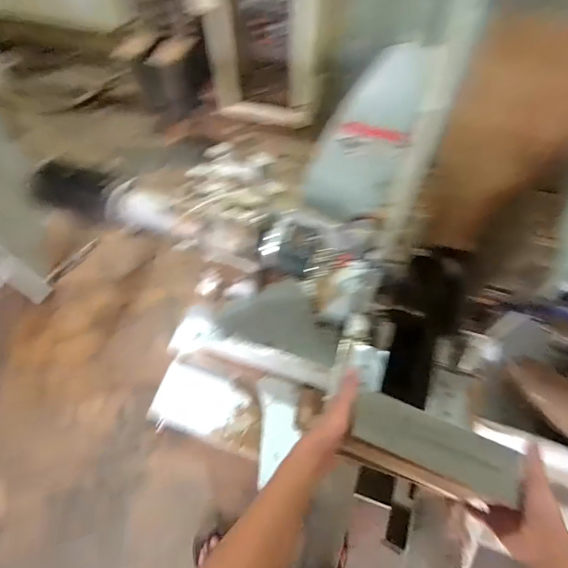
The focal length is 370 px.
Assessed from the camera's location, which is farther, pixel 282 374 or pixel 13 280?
pixel 13 280

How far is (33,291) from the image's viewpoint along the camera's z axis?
1.534m

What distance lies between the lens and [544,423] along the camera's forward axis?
733 mm

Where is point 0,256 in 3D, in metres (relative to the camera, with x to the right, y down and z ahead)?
(-1.056, -0.099, 1.367)

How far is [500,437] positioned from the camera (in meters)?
0.641

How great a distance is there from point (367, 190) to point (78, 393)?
1.412m

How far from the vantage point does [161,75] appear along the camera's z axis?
5.637 feet

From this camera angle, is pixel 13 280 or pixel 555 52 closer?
pixel 555 52

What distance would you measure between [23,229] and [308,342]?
1402mm

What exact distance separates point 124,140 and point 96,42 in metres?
0.599

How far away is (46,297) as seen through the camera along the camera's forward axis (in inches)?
62.24

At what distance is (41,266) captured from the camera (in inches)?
63.43

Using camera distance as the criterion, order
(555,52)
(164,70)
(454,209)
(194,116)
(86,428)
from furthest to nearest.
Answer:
(194,116) → (164,70) → (86,428) → (454,209) → (555,52)

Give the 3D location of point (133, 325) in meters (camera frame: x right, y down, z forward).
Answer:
(-0.603, 0.170, 1.472)

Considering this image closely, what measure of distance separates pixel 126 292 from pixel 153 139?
88.1cm

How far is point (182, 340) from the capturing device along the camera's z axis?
901 millimetres

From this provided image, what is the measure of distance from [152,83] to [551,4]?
1691mm

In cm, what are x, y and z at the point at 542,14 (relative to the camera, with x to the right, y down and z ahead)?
(32.5, -33.9, 48.9)

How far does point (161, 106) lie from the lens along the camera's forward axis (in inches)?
72.52

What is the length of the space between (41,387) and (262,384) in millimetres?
1130

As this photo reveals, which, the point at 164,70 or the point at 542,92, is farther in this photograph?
the point at 164,70

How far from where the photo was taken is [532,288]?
56.3 cm

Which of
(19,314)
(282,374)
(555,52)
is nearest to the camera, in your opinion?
(555,52)
